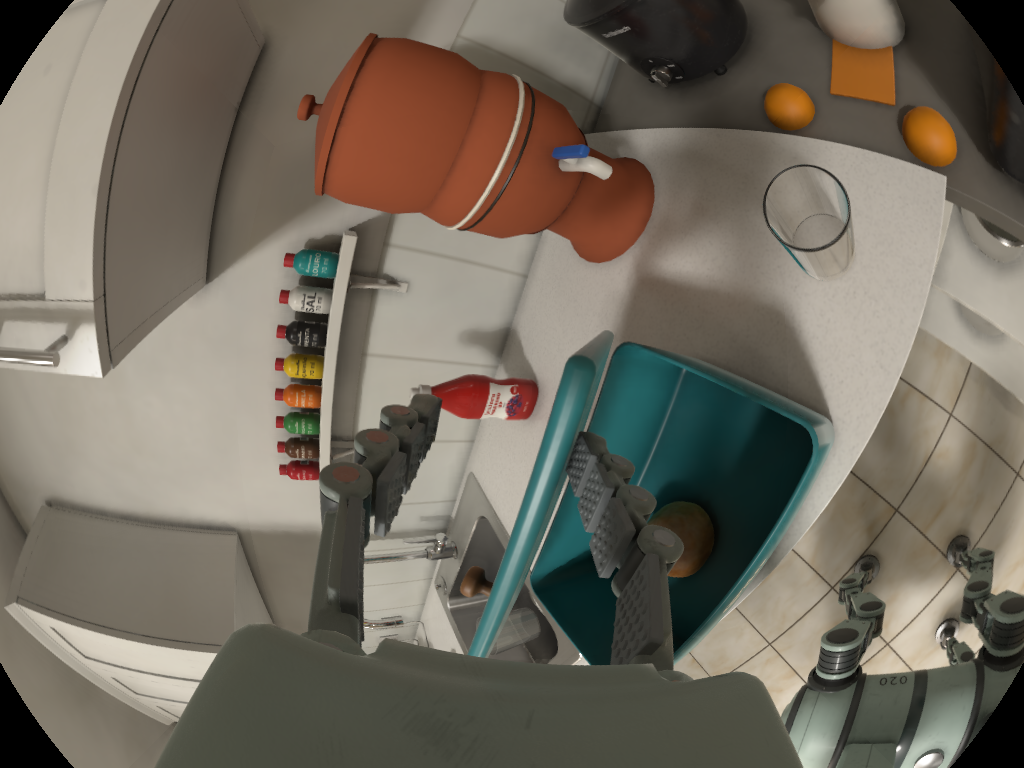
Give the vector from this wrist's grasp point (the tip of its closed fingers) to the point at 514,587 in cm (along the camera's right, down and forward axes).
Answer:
(0.4, 7.1, 0.7)

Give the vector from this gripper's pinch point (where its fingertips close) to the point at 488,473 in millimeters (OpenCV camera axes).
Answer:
(-50, 170, 615)

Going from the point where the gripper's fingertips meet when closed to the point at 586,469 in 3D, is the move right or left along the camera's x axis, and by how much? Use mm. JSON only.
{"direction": "right", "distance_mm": 34}

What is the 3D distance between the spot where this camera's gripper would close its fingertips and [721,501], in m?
0.303

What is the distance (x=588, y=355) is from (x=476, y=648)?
0.607ft

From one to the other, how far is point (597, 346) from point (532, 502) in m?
0.078

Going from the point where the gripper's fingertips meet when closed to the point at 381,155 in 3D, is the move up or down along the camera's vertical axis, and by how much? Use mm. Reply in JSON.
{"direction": "up", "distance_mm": 240}

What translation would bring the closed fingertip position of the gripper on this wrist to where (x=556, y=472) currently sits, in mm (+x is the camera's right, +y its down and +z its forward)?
(20, 5, -14)

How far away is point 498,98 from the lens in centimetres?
27.0

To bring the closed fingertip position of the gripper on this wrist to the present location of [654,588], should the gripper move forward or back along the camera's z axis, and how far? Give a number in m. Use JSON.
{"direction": "back", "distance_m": 0.075}

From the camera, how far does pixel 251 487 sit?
0.607 meters

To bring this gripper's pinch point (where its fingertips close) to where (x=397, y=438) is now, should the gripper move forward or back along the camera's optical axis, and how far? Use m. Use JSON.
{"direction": "back", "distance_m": 0.035}

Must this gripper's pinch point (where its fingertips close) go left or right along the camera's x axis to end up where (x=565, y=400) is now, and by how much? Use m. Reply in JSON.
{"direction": "right", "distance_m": 0.022}

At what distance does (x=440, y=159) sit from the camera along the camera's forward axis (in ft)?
0.934

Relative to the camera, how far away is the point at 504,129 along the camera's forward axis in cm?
28.1

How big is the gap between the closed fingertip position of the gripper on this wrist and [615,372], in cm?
20.5

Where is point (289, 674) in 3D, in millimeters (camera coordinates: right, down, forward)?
(-25, 33, 24)

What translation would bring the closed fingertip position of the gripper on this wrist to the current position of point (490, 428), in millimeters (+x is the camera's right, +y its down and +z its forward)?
(-45, 69, 620)

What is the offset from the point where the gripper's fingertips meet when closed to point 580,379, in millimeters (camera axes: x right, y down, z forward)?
(27, -31, -25)
